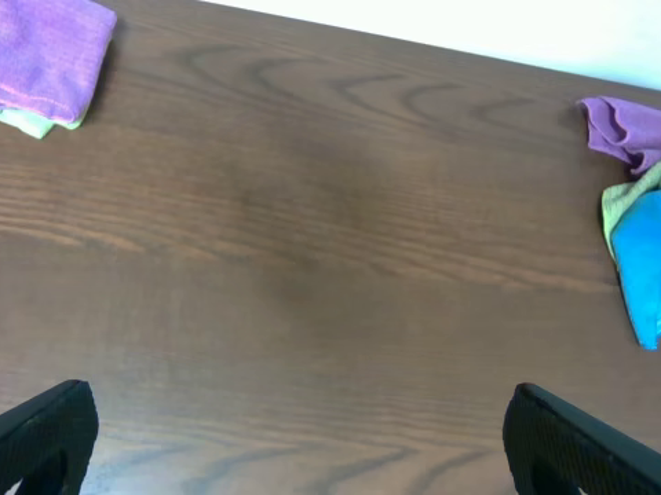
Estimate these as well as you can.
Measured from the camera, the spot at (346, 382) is 45.7cm away.
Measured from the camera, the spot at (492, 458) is 47.3cm away.
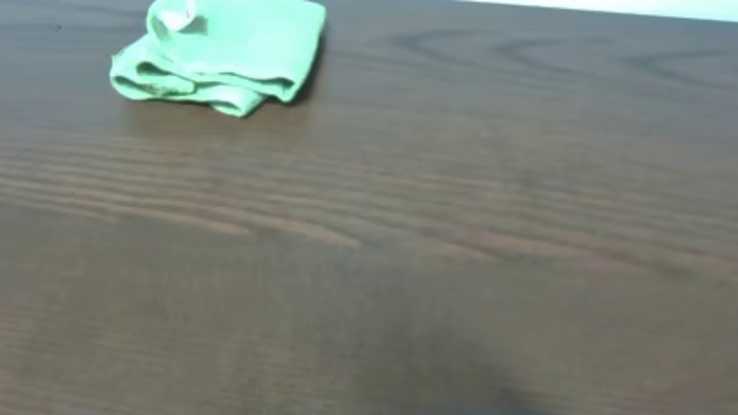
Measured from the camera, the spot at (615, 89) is 46.4cm away.
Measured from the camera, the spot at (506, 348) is 27.5cm away.
